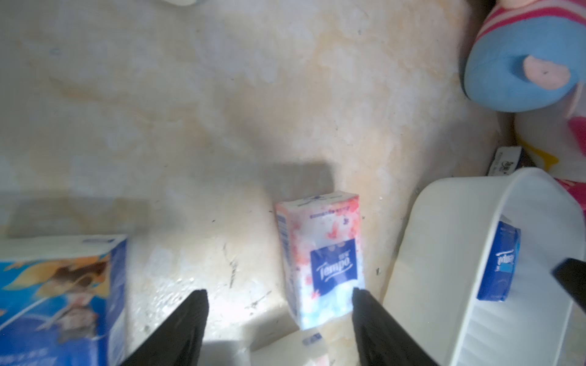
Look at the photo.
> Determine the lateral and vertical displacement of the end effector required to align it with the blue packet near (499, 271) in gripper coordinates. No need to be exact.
Right by 18 cm, then down by 5 cm.
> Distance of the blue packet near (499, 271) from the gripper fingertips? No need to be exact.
Approx. 19 cm.
